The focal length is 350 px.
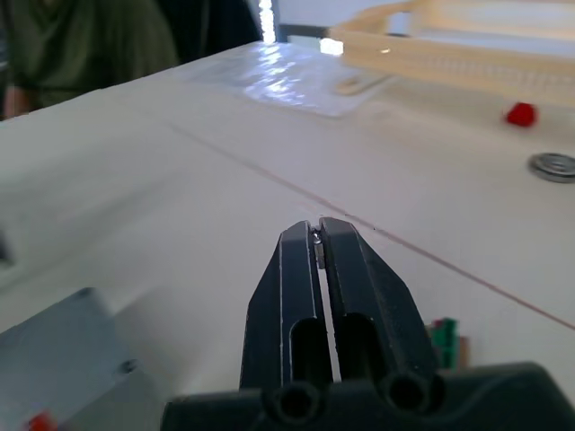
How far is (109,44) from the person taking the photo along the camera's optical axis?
84.7 centimetres

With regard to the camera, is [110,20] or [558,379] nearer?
[558,379]

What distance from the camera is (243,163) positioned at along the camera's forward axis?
0.384m

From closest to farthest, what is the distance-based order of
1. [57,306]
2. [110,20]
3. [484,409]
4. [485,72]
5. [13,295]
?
[484,409], [57,306], [13,295], [485,72], [110,20]

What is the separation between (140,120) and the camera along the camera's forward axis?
0.491 metres

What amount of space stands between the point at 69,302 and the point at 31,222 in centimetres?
18.6

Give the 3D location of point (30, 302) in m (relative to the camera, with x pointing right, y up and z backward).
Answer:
(-0.179, -0.061, -0.237)

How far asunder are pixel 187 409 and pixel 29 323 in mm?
151

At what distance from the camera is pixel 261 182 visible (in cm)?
35.0

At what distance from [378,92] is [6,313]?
485 millimetres

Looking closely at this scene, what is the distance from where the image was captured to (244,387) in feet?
0.207

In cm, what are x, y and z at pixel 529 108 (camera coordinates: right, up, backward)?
(26.7, 11.7, -38.0)

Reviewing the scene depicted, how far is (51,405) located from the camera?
13.4 centimetres

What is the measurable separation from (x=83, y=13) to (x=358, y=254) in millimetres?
1036

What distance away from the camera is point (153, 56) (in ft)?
2.880

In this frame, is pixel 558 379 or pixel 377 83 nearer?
pixel 558 379

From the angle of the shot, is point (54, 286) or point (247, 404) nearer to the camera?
point (247, 404)

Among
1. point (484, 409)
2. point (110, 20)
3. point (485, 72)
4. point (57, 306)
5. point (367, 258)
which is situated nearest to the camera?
point (484, 409)

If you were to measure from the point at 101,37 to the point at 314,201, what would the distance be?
831 mm

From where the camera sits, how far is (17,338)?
5.99 inches

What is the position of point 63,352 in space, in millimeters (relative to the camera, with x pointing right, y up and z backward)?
(-99, -61, -151)

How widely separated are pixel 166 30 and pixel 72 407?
945mm

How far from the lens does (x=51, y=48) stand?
2.757 feet
